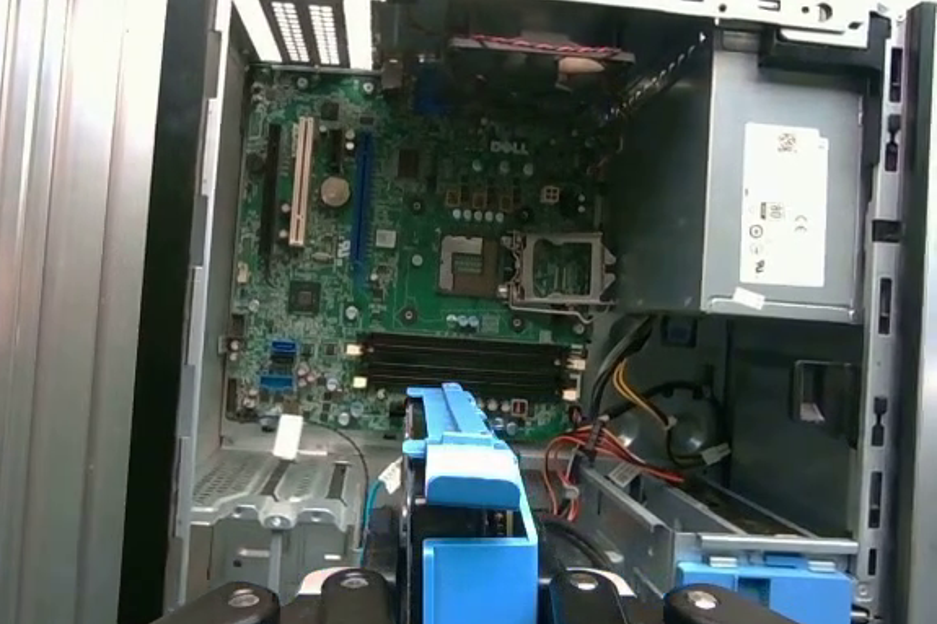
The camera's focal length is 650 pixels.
Which is at a greater distance from the camera, the grey box or the motherboard? Answer in a sentence. Answer: Between the grey box and the motherboard, the one lying at greater depth is the motherboard.
Quick check: width of the grey box? Answer in a sentence. Answer: The width of the grey box is 144 millimetres.
Find the real distance, not the image one, between the grey box seen at (x=724, y=183) and the motherboard seen at (x=385, y=250). Answer in a sentence. Answer: Going straight from the grey box to the motherboard covers 216 millimetres.
The sticker is how far from the camera? Answer in a sentence. Answer: The depth of the sticker is 312 millimetres.
